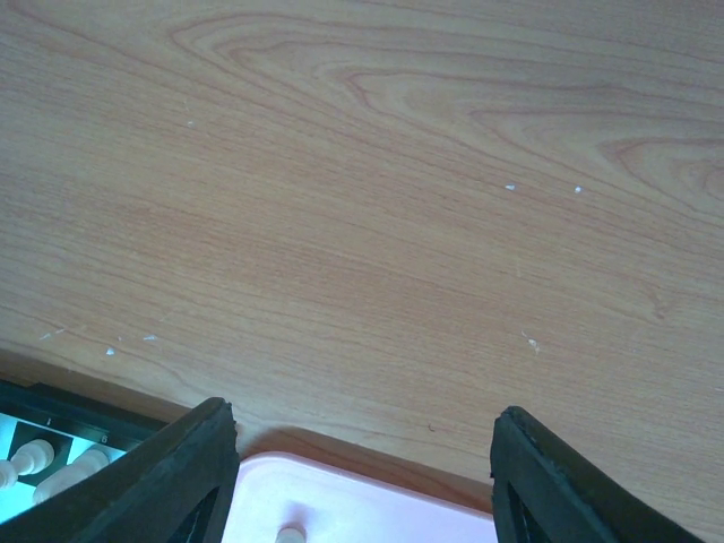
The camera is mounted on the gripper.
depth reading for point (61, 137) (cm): 24
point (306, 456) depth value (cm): 24
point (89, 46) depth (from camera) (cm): 24
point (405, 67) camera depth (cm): 23
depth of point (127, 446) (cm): 23
